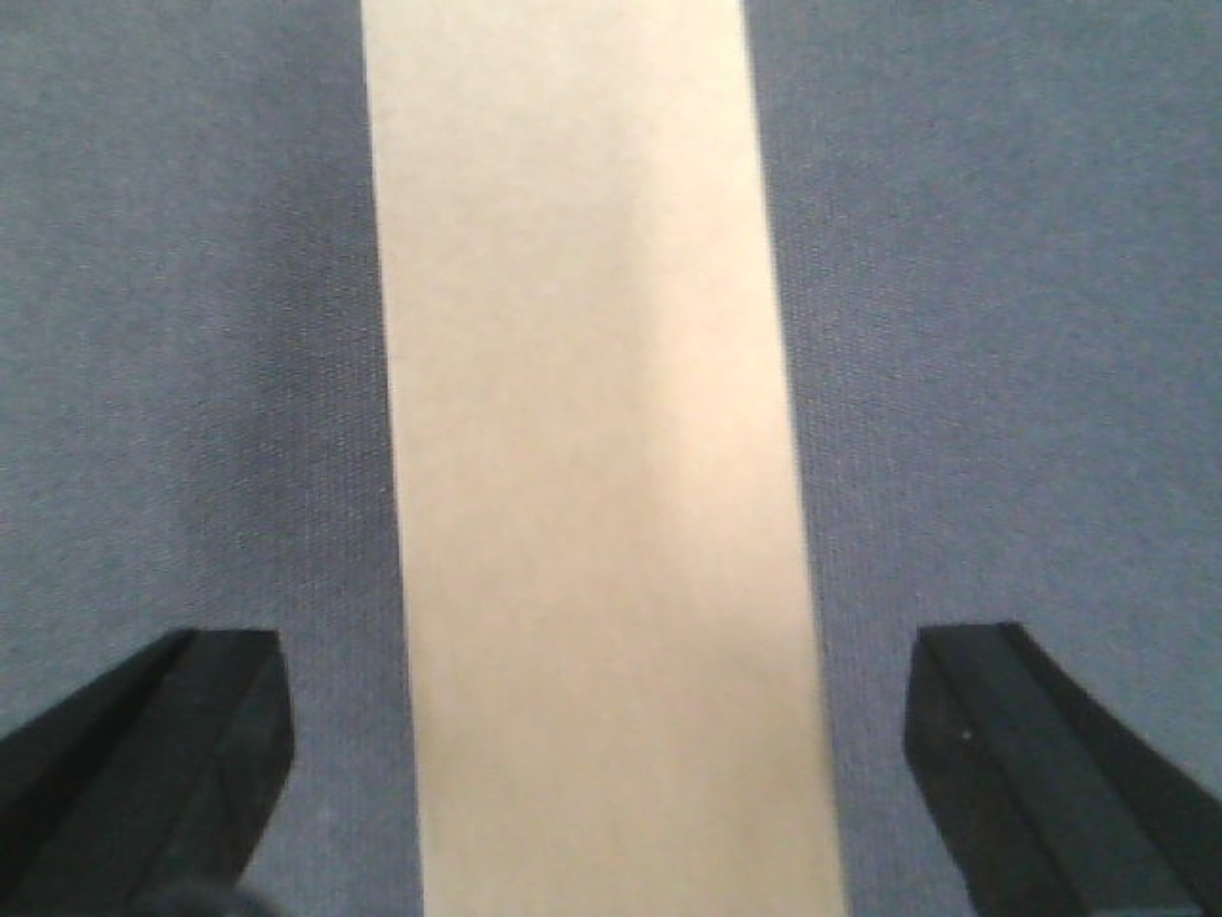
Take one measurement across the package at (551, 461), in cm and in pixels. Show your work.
True size ≈ 5.1 cm
Edges: (396, 472), (792, 445)
Size in the image = √((792 - 396)² + (472 - 445)²) = 397 px
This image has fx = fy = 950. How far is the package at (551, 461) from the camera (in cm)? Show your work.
Depth = focal length × true size / size in the image = 950 × 5.1 / 397 = 12.2 cm
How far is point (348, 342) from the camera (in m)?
0.270
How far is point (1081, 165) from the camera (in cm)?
27.8
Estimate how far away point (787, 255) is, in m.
0.273
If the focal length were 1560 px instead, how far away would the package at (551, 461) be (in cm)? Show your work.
Depth = focal length × true size / size in the image = 1560 × 5.1 / 397 = 20.0 cm
